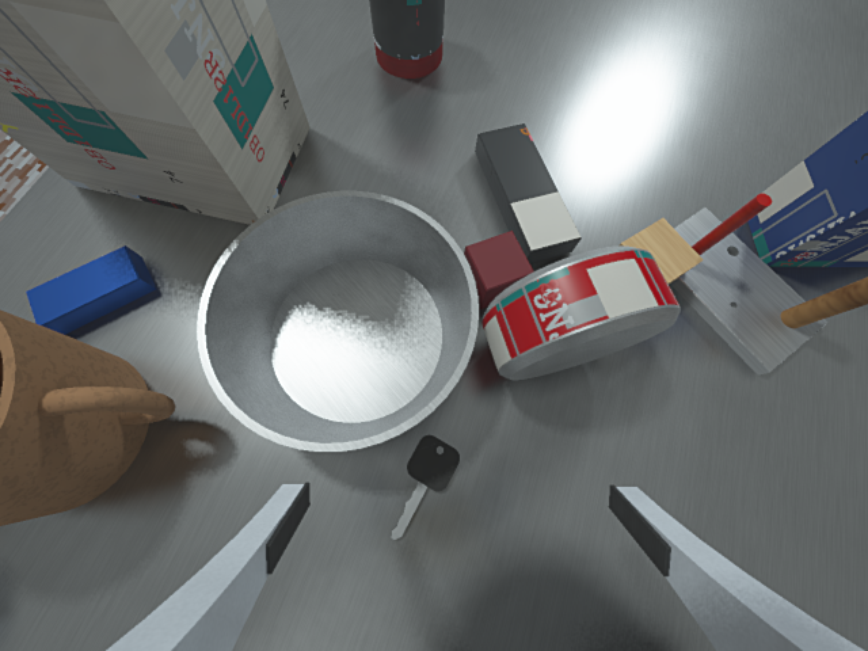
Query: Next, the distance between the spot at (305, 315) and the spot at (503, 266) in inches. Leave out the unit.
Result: 5
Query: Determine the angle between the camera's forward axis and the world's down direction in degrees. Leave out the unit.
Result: 19
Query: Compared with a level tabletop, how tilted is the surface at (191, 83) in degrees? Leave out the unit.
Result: 90
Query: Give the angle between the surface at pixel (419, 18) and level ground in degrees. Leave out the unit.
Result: 90
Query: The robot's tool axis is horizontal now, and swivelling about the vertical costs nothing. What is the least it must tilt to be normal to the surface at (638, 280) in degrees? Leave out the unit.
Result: 75
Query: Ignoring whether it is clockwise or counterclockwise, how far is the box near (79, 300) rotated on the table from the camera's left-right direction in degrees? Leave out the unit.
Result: 33
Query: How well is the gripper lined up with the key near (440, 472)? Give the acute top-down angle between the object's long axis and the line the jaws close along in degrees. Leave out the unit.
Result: 61
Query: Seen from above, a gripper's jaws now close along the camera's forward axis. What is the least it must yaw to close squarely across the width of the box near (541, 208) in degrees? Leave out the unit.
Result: 73
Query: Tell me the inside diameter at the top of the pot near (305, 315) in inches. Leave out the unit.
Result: 5
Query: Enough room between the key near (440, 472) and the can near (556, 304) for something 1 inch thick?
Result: Yes
